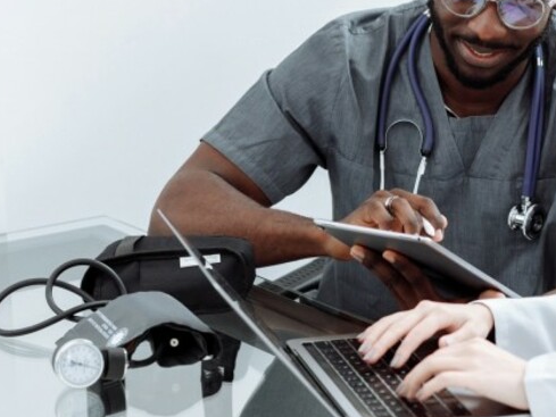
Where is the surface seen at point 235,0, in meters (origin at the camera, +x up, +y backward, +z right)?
(0.37, -2.62, -0.07)

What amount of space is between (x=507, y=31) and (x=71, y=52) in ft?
2.53

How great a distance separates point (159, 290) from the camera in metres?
1.94

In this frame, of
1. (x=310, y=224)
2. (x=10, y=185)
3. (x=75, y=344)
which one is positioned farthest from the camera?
(x=10, y=185)

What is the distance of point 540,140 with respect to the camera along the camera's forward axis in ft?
7.18

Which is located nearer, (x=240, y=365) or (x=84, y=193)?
(x=240, y=365)

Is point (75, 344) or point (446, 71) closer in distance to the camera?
point (75, 344)

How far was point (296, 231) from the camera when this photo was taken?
6.89 feet

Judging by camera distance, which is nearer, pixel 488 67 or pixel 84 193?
pixel 488 67

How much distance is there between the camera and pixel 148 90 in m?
2.58

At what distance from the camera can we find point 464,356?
1.45 m

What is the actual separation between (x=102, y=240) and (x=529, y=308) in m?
0.81

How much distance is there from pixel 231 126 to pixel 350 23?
10.0 inches

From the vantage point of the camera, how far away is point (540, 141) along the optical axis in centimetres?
219

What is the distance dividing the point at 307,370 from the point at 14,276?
73 cm

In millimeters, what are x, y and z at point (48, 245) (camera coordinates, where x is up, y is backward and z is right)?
(-59, -2330, -359)

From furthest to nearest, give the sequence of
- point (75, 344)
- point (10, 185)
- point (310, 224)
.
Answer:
1. point (10, 185)
2. point (310, 224)
3. point (75, 344)

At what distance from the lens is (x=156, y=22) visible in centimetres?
255

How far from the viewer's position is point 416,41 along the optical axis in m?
2.26

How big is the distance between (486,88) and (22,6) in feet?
2.53

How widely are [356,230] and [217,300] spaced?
29 cm

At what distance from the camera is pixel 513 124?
2203 millimetres

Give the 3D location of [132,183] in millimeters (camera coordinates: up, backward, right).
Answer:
(44, -2601, -255)
